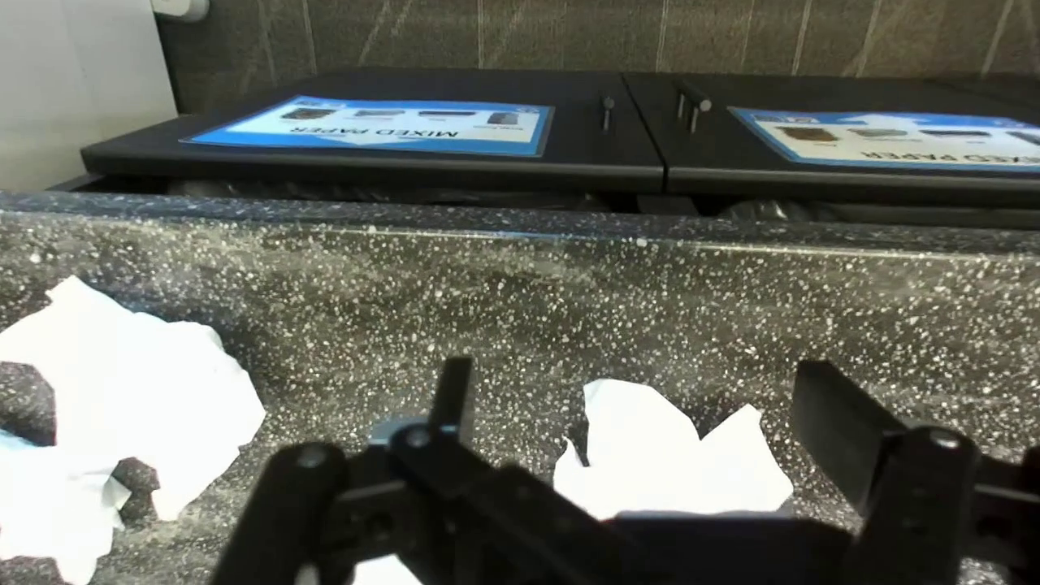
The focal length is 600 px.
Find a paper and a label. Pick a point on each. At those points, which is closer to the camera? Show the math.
Paper: pixel (659, 470), depth ≈ 27.6 cm
Label: pixel (312, 123), depth ≈ 54.8 cm
Depths: 27.6 < 54.8
Closer to the camera: paper
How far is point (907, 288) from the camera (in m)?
0.269
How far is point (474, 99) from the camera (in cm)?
67.2
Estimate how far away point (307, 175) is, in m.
0.459
